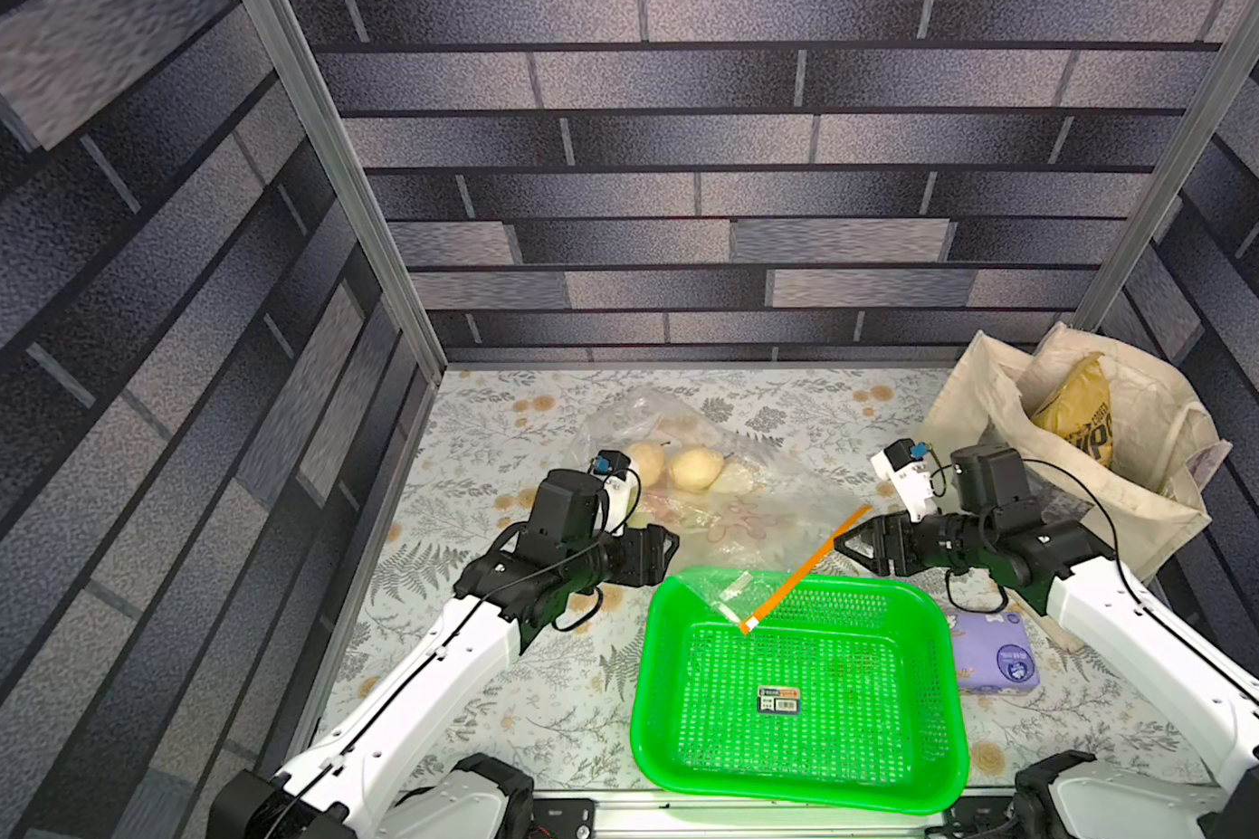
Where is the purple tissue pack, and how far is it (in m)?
(996, 651), 0.828 m
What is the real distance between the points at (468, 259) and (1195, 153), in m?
1.104
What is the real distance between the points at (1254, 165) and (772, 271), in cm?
65.7
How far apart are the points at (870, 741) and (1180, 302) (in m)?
0.765
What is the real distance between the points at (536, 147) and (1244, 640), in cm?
115.8
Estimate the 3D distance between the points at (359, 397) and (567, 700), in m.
0.566
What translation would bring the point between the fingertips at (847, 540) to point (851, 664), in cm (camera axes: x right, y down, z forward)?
2.0, 17.9, 7.5
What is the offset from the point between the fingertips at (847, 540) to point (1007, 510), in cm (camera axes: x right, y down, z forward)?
12.1, -5.9, -16.9
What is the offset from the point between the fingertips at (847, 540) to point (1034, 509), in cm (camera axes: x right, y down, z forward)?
15.0, -6.0, -16.3
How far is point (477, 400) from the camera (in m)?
1.185
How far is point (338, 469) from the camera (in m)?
0.966
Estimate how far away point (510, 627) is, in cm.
53.8
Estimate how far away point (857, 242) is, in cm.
107.9
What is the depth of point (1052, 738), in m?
0.825
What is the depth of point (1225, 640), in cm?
87.9
